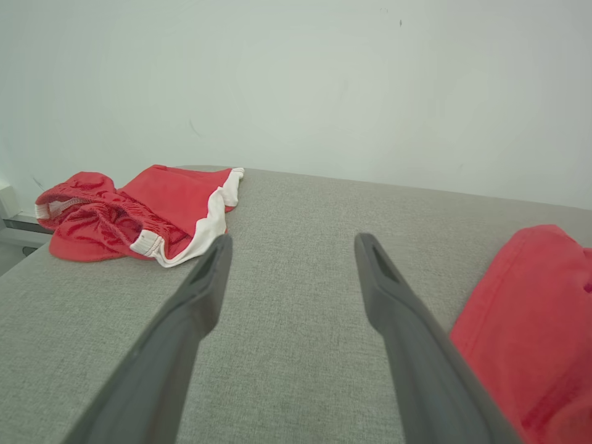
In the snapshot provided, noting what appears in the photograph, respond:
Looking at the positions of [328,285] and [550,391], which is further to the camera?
[328,285]

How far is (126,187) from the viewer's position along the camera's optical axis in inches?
13.33

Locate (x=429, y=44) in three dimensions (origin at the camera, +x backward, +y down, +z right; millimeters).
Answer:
(-542, -320, 241)

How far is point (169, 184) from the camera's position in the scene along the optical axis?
1.166 ft

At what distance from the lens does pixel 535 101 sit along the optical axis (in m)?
0.561

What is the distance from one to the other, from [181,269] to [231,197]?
124mm

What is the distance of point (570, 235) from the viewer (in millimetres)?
373

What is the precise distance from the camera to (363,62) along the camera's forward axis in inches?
22.26

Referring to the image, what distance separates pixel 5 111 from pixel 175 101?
437mm

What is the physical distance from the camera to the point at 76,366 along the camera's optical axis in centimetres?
19.5

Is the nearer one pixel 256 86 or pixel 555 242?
pixel 555 242

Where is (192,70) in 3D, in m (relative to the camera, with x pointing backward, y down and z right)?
(-0.599, -0.305, -0.208)

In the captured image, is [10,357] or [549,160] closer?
[10,357]

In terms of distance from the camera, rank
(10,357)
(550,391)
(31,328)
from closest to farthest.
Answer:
(550,391) < (10,357) < (31,328)

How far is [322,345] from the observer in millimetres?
218

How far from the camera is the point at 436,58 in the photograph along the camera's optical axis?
550 millimetres

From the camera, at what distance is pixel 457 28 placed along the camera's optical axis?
52.7 centimetres

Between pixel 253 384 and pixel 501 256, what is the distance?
0.261 metres

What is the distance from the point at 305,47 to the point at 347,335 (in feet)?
1.758

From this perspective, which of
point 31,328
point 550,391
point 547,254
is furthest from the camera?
point 547,254

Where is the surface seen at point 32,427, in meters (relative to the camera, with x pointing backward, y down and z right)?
(-0.163, 0.126, -0.161)

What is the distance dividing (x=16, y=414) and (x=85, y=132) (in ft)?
2.242

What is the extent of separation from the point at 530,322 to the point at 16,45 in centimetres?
98.0
